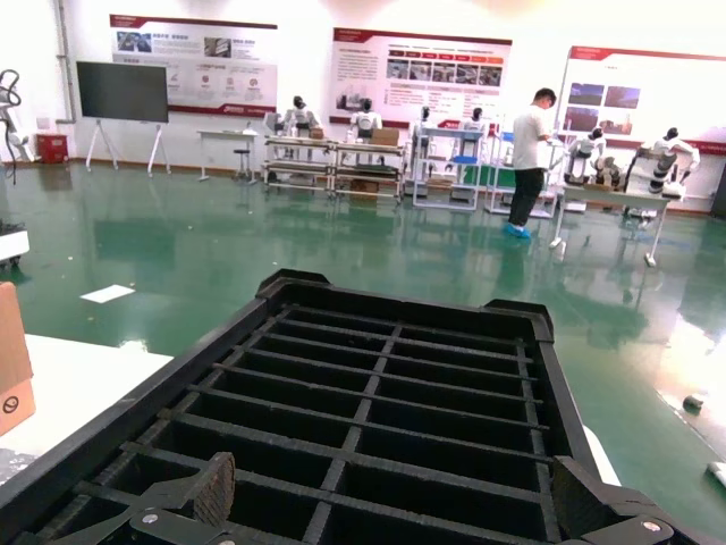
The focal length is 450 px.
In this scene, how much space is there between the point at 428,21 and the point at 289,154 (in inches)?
103.99

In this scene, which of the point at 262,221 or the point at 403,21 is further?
the point at 403,21

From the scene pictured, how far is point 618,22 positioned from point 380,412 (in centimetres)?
692.5

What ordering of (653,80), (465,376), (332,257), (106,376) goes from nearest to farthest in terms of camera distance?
(465,376), (106,376), (332,257), (653,80)

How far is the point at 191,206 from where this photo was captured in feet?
16.68

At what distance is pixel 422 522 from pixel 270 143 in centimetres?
652.8

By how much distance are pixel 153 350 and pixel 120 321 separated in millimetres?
387

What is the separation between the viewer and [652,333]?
109.86 inches

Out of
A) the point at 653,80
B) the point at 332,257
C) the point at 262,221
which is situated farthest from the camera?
the point at 653,80

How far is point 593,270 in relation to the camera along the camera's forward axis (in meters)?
3.94

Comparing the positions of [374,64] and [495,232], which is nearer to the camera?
[495,232]

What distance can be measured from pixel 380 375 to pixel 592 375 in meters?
2.18

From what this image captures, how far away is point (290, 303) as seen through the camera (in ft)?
1.86

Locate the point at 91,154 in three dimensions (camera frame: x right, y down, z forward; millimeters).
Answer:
(-4210, -1850, 6761)

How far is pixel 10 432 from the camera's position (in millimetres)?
492

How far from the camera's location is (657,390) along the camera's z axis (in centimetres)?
216.8

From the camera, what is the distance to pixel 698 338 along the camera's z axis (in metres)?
2.77

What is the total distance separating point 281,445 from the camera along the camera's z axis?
32.2 centimetres

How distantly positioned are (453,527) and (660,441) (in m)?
1.99

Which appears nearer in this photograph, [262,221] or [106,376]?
[106,376]

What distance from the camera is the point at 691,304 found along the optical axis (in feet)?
10.95

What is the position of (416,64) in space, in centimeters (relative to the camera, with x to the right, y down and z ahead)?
(71.7, -294.3, 616.5)

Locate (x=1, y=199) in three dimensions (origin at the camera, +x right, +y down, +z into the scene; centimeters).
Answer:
(-378.3, -79.2, 457.1)
